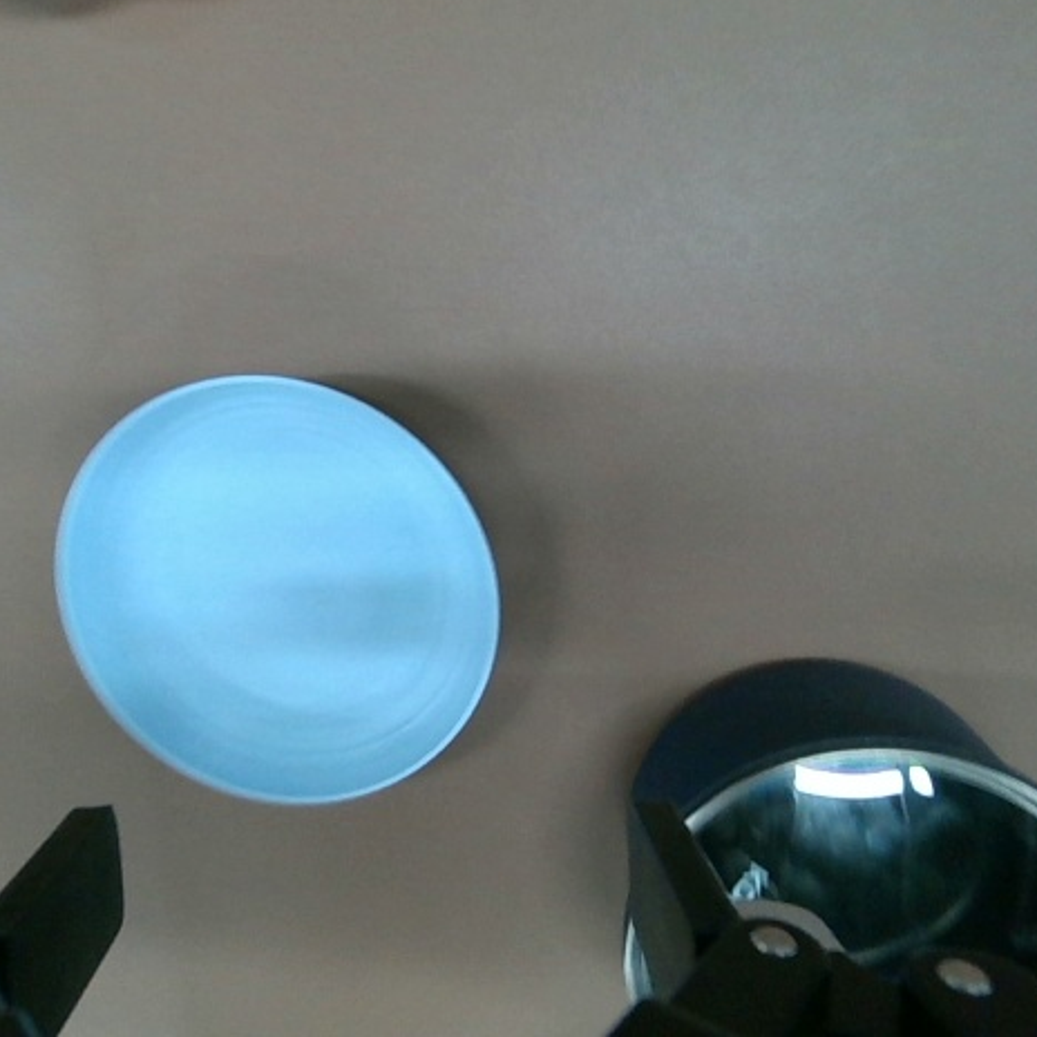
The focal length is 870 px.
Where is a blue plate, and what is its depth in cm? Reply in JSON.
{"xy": [276, 577], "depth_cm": 40.7}
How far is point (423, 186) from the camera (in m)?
0.358
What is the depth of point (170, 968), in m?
0.466
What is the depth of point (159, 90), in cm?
36.7
